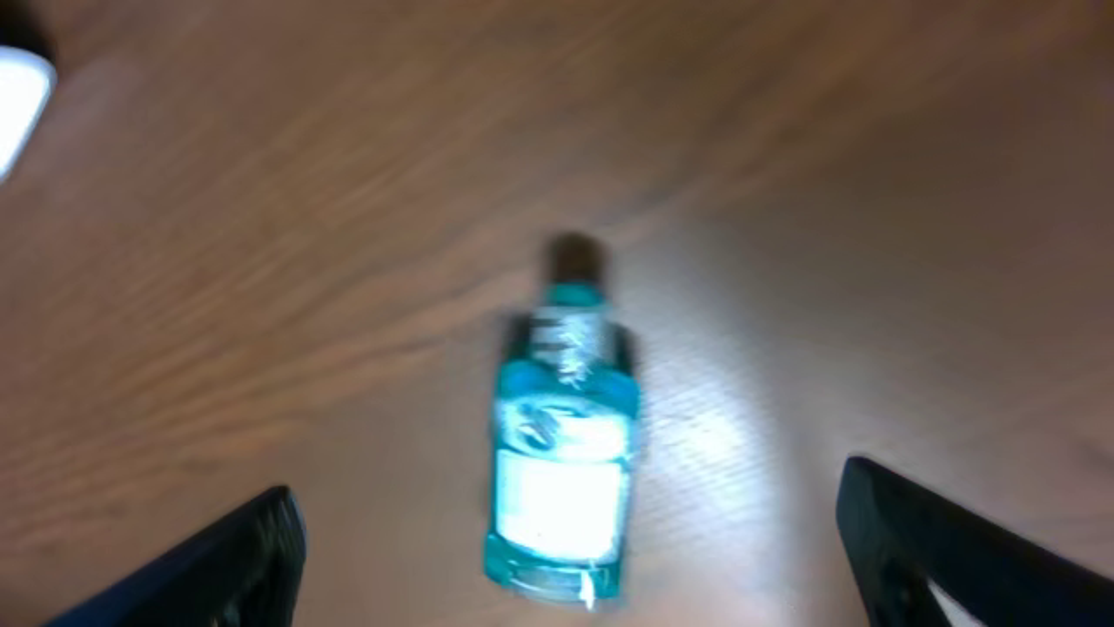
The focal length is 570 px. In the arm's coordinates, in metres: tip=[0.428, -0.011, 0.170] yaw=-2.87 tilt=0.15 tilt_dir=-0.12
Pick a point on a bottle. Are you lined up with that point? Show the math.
Bottle: at (561, 443)
Going straight down, the gripper lands at: (609, 249)
Offset right in the image ≈ -0.017 m
Offset up in the image ≈ -0.080 m
Image right, in the arm's axes = (cos(yaw), sin(yaw)) = (cos(-2.87), sin(-2.87)) = (-0.963, -0.268)
Image up, in the arm's axes = (-sin(yaw), cos(yaw)) = (0.268, -0.963)
Move = offset right × image right + offset up × image up = -0.017 × (-0.963, -0.268) + (-0.080) × (0.268, -0.963) = (-0.005, 0.082) m
Target = tip + move = (0.428, -0.011) + (-0.005, 0.082) = (0.423, 0.071) m
Distance to move = √((-0.005)² + 0.082²) = 0.082 m
Lined up (within 0.02 m)? 0.082 ≥ 0.02, so no
